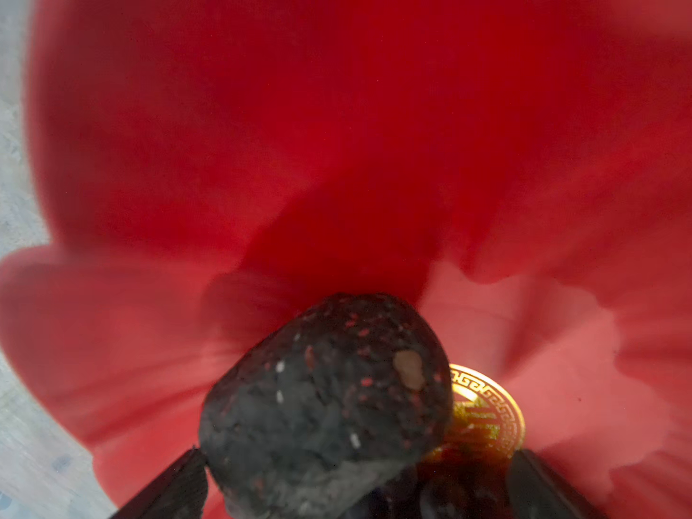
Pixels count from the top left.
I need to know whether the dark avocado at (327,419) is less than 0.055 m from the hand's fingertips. yes
